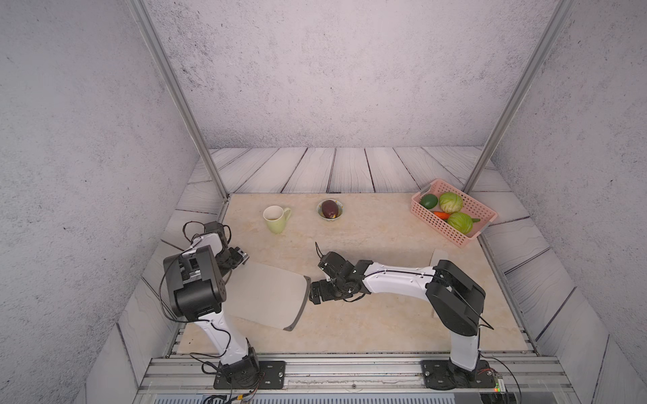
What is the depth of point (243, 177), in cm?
120.2
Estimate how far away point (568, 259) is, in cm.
73.4
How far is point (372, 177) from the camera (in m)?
1.203
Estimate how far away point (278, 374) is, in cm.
74.1
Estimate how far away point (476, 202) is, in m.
1.096
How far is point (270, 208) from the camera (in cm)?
104.8
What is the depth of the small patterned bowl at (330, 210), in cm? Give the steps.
True size ≈ 11.6 cm
Endpoints: (316, 210), (343, 210)
Apparent size = 343 - 316 = 27 px
Focal length ≈ 250 px
Distance = focal length × true size / apparent size = 250 × 11.6 / 27 = 107.4 cm
